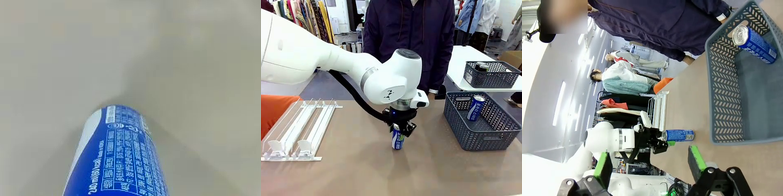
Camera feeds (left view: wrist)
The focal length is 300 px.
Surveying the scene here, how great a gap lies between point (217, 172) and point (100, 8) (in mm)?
158

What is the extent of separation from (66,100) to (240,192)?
16.5 centimetres

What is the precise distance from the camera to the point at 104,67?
0.748 ft

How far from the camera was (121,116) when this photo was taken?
20.1 centimetres

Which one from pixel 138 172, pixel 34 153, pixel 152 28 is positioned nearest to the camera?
pixel 138 172

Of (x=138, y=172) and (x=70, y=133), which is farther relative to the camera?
(x=70, y=133)

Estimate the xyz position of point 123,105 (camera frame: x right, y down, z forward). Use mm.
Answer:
(-5, 5, 232)

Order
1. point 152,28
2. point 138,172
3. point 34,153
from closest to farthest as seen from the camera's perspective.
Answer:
point 138,172
point 152,28
point 34,153

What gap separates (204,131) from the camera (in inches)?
9.18

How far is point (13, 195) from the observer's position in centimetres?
25.1

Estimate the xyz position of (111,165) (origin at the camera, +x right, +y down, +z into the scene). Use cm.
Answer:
(-0.8, 2.8, 12.4)

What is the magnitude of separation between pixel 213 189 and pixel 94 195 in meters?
0.167

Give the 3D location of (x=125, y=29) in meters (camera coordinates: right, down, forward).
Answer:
(-0.003, -0.051, 0.223)

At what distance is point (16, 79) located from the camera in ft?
0.762

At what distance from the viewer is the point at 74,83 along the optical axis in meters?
0.231

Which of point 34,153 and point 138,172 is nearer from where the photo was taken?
point 138,172

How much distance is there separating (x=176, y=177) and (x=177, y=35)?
4.42 inches

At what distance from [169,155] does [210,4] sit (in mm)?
120

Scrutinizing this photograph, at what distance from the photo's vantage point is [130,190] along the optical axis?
106mm

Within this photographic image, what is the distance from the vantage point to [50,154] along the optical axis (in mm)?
242

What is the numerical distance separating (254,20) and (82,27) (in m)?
0.130

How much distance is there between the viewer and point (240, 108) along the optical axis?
0.749 feet

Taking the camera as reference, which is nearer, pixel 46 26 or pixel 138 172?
pixel 138 172
